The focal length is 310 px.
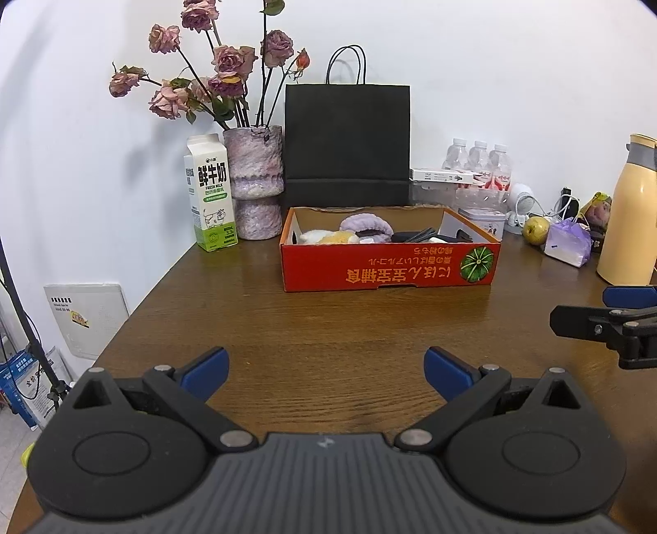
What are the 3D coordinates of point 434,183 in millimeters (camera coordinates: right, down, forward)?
(223, -186, 588)

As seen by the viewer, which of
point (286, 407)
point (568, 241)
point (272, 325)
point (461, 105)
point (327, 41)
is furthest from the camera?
point (461, 105)

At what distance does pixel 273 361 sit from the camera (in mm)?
303

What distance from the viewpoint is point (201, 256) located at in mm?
567

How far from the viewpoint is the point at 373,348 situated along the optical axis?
31.9 cm

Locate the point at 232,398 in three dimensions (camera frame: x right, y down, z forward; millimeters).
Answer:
(-86, 114, 253)

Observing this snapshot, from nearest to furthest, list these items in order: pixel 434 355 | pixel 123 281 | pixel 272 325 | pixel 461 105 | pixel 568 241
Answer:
pixel 434 355 → pixel 272 325 → pixel 568 241 → pixel 461 105 → pixel 123 281

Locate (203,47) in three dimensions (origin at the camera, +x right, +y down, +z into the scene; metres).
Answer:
(-0.298, -0.550, 0.548)

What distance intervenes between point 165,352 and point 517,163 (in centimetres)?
89.4

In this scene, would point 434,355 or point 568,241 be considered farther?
point 568,241

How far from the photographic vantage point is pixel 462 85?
60.4cm

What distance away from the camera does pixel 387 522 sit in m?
0.036

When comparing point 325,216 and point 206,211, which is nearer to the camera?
point 206,211

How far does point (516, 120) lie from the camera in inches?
24.93

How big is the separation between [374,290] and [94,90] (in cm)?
90.6

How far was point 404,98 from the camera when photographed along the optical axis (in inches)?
20.49

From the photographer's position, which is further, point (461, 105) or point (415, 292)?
point (461, 105)

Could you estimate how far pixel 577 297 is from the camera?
1.277 ft

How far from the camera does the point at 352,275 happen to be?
1.385 ft

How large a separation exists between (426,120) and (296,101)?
322 millimetres

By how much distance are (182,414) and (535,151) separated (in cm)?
94.7

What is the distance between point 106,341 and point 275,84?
39.52 inches

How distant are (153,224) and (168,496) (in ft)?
2.767
